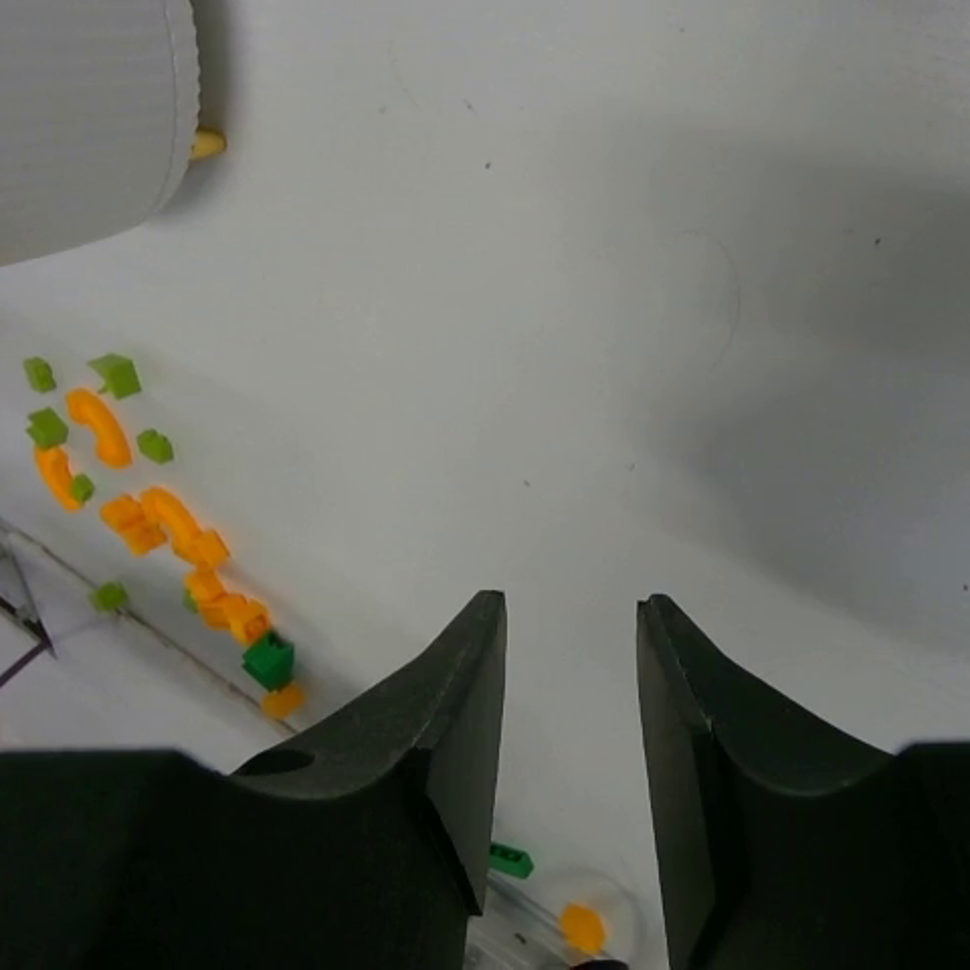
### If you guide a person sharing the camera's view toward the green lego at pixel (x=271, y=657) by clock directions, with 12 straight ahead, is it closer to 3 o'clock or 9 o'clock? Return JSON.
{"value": "9 o'clock"}

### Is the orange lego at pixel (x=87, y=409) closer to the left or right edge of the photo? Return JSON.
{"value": "left"}

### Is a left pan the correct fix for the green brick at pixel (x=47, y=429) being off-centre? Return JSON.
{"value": "yes"}

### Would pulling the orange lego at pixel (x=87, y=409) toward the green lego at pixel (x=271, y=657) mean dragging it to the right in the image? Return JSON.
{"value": "yes"}

